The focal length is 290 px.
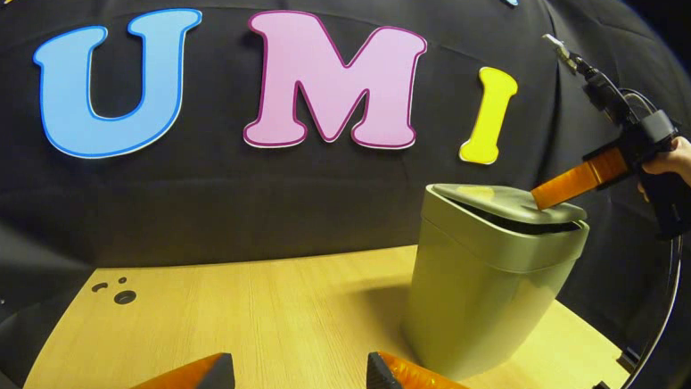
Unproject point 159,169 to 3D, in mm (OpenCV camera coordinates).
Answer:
(-333, -64, 438)

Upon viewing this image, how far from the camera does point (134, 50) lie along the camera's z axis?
1.058 feet

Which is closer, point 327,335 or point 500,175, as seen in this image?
point 327,335

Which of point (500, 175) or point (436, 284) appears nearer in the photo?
point (436, 284)

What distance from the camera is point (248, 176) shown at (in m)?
0.515

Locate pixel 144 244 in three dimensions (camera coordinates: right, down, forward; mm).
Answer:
(-429, 112, 495)

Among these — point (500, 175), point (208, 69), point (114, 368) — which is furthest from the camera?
point (500, 175)

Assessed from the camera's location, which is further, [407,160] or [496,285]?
[407,160]

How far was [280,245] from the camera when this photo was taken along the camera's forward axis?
1.996 feet

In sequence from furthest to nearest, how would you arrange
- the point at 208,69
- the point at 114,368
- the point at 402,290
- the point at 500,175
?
the point at 500,175, the point at 402,290, the point at 208,69, the point at 114,368

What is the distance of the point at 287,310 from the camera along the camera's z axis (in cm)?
48.0

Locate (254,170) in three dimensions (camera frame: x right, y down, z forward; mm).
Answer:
(-169, -53, 515)

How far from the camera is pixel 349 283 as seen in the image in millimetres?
587

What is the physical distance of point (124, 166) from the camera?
404 millimetres

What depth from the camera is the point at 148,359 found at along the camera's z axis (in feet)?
0.958

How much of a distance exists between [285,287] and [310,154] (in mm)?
311

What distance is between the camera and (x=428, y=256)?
15.83 inches

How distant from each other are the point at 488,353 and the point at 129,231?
0.704m

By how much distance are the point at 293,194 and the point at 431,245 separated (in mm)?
298

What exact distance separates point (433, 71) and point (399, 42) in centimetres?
10.7

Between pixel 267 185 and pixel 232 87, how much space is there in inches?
8.71

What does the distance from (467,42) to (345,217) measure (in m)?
0.586

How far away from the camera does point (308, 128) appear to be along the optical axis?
1.701 feet
